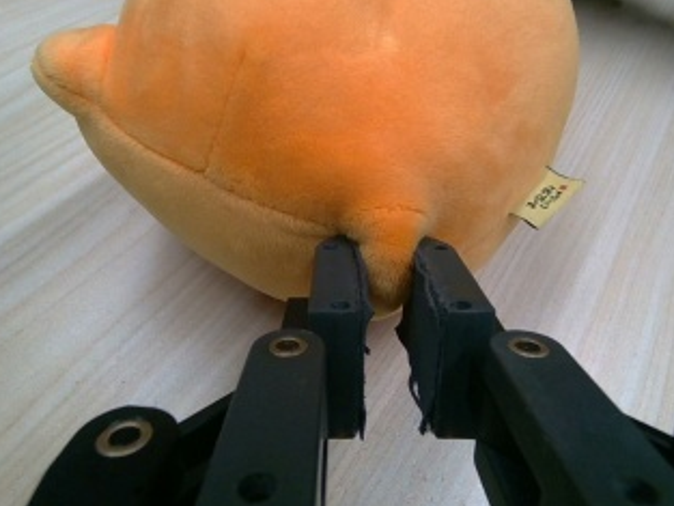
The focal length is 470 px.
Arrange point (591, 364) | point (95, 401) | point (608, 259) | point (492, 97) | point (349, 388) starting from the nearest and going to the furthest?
point (349, 388) < point (492, 97) < point (95, 401) < point (591, 364) < point (608, 259)

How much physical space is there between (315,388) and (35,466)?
0.102m

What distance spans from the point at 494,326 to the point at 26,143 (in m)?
0.191

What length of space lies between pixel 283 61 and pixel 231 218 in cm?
3.4

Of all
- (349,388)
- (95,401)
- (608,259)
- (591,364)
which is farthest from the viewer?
(608,259)

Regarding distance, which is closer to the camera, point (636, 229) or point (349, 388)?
point (349, 388)

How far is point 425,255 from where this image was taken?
9.3 centimetres

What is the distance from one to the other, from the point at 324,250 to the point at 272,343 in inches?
1.02

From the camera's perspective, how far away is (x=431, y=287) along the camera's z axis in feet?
0.270

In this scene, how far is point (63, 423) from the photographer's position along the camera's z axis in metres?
0.126

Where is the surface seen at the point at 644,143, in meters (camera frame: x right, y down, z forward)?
(0.149, -0.053, 0.223)

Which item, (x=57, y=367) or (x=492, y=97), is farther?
(x=57, y=367)

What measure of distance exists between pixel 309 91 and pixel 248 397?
5.7 cm

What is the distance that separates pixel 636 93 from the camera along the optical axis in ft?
0.809

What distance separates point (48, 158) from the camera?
180mm

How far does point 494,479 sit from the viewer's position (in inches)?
2.76

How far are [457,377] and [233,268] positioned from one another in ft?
0.206

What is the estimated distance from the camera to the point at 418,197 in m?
0.095

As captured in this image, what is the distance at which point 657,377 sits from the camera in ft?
0.495

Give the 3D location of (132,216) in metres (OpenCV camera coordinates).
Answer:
(-0.073, -0.013, 0.168)

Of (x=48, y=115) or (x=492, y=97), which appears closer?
(x=492, y=97)

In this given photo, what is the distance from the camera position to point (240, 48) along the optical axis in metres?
0.088

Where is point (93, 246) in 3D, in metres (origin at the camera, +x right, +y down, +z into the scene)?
(-0.083, -0.002, 0.159)
